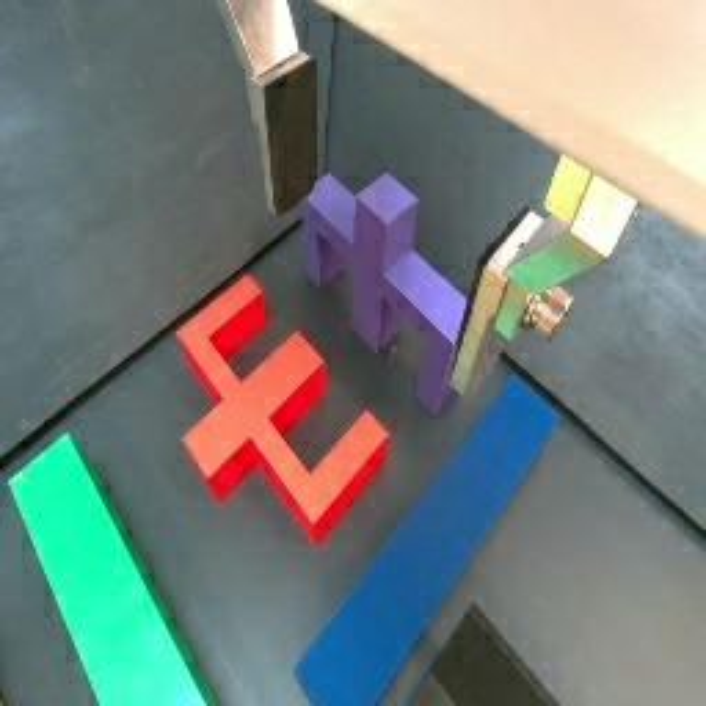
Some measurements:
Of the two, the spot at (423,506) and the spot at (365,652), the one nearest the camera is the spot at (365,652).
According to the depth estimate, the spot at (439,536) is 10 inches from the camera.
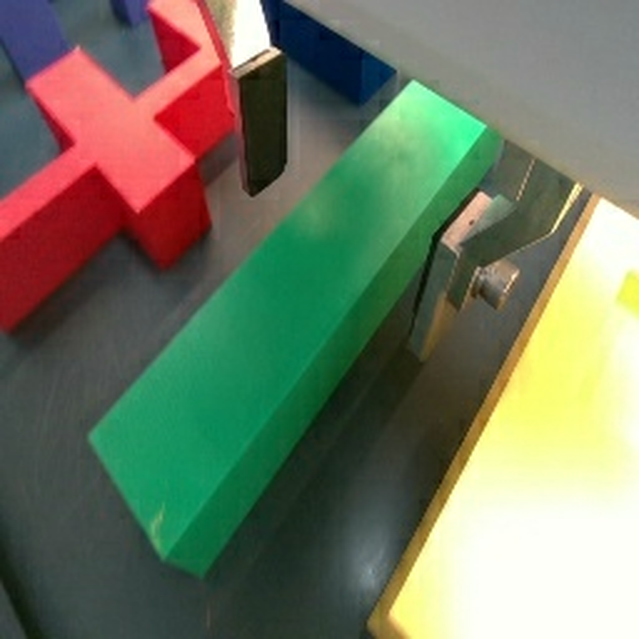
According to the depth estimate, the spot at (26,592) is 5 inches from the camera.
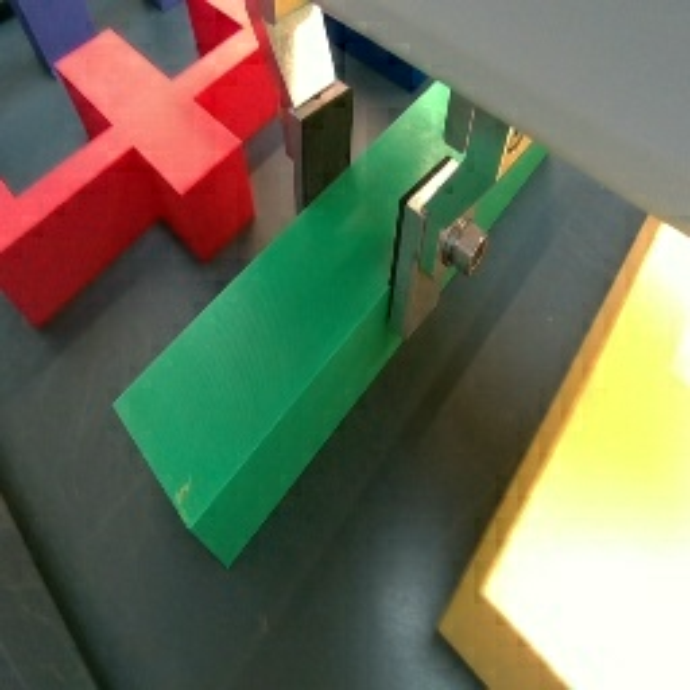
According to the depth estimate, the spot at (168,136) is 7 inches from the camera.
